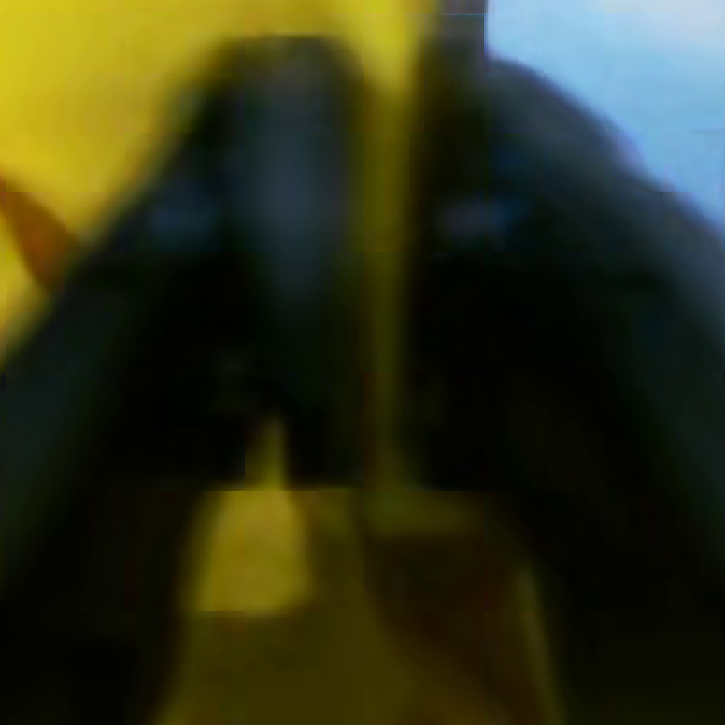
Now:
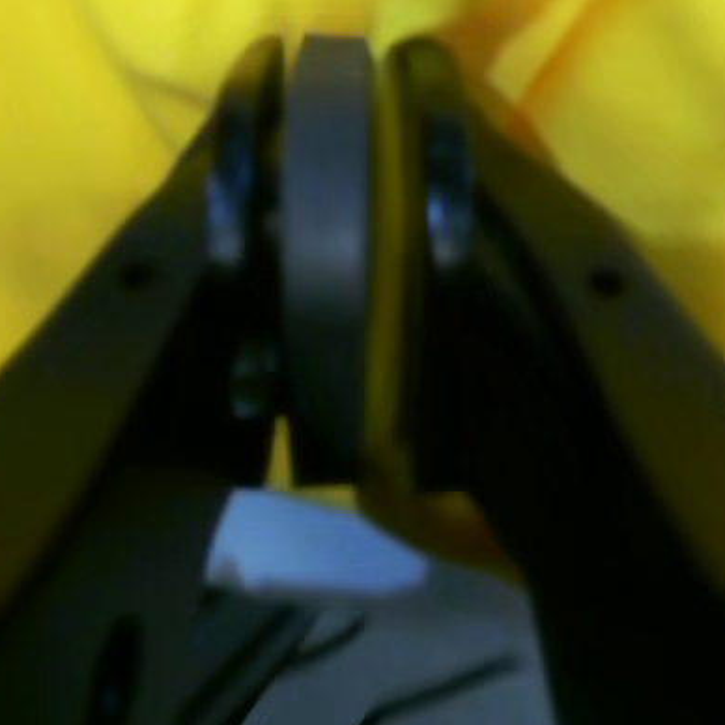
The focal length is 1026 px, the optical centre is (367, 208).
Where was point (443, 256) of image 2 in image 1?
on the gripper
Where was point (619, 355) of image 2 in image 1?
on the gripper
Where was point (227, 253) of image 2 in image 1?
on the gripper
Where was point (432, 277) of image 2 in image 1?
on the gripper
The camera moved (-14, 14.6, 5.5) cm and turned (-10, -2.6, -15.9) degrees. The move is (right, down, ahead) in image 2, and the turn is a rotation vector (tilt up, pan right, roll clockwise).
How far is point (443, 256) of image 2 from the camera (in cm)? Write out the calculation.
In image 1: it moves with the camera, so can't triangulate
Depth by eye ~ 9.2 cm
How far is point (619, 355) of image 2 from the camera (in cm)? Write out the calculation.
In image 1: it moves with the camera, so can't triangulate
Depth by eye ~ 7.5 cm
